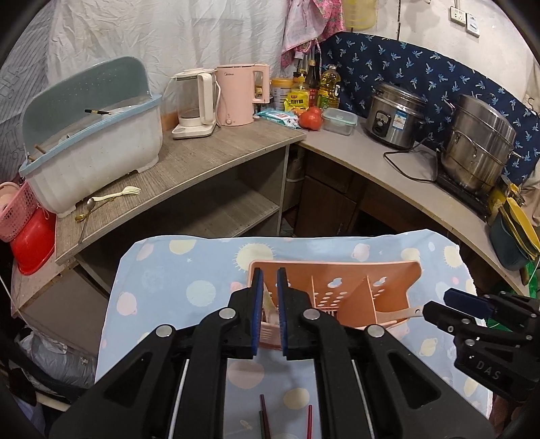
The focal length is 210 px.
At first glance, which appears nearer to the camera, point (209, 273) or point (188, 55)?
point (209, 273)

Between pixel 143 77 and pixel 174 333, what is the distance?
61.4 cm

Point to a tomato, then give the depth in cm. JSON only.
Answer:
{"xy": [309, 119], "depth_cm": 74.3}

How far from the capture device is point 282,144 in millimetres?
618

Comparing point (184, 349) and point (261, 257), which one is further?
point (261, 257)

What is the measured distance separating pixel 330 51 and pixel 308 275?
128.5cm

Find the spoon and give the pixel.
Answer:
[270,308]

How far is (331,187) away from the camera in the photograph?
83.8 cm

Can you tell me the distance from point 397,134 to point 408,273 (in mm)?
727

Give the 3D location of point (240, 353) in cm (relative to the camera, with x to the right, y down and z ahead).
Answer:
(-1.1, 4.9, 6.4)

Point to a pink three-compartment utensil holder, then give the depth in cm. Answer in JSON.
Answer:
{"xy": [398, 270], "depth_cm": 19.7}

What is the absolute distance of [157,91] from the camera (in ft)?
1.820

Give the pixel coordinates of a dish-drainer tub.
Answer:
[91,149]

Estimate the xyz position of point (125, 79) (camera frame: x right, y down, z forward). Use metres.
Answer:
(-0.400, -0.386, 0.369)

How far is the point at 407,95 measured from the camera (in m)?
0.565

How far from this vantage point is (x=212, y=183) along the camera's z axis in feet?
3.254

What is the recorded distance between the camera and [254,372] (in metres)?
0.226

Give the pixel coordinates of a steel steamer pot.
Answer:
(478, 144)

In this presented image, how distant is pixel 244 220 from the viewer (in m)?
0.848

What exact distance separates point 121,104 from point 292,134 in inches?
22.41

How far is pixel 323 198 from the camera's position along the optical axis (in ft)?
2.943

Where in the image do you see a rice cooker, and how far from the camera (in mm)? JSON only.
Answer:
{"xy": [394, 114], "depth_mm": 633}

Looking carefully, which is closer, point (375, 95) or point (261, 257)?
point (261, 257)
